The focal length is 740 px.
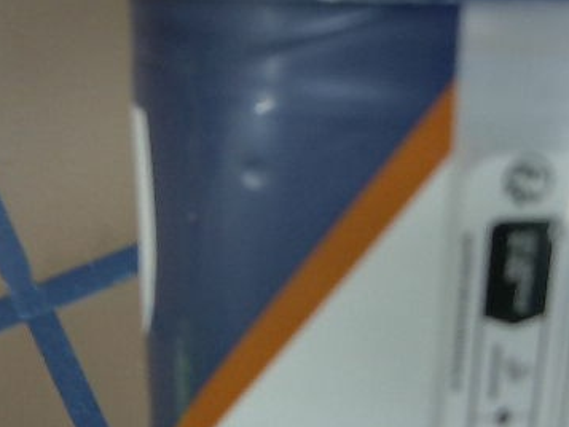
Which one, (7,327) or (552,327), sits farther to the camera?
(7,327)

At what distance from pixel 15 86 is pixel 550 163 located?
17.8cm

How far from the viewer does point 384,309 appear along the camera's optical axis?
0.281 ft

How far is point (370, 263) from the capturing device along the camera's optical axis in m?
0.085

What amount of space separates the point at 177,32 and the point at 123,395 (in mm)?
176

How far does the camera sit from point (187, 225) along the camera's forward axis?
0.326 ft

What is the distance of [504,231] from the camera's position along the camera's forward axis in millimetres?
93

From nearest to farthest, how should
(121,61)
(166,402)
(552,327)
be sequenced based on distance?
(552,327) < (166,402) < (121,61)

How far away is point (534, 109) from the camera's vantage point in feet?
0.297

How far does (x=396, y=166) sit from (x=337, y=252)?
0.012m

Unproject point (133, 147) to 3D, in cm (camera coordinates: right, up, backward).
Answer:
(-4.7, 2.0, -23.0)

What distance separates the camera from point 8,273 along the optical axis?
0.774 ft

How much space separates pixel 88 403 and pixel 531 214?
18.4 cm

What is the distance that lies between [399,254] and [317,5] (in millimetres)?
30

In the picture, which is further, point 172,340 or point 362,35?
point 172,340

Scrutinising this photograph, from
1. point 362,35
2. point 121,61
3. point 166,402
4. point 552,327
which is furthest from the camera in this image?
point 121,61

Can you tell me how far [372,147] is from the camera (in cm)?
8.2

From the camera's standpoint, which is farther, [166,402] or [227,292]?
[166,402]

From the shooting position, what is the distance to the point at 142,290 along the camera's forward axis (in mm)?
236

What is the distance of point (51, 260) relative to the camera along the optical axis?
0.771 feet

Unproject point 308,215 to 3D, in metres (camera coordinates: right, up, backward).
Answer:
(0.003, 0.000, -0.085)

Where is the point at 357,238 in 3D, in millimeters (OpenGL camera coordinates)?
(8, -3, -85)
